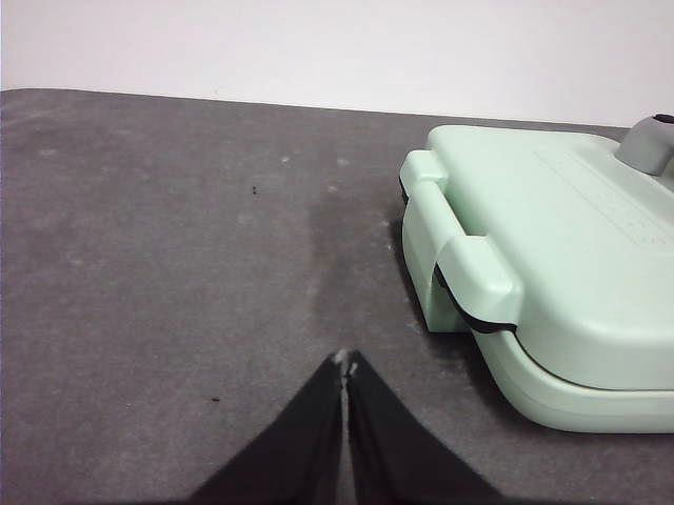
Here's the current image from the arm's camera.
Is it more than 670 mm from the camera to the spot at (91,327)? no
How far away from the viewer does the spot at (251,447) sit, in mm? 78
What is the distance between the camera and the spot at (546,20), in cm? 65
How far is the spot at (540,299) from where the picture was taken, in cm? 21
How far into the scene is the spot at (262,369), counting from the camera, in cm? 27
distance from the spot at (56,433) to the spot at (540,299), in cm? 23
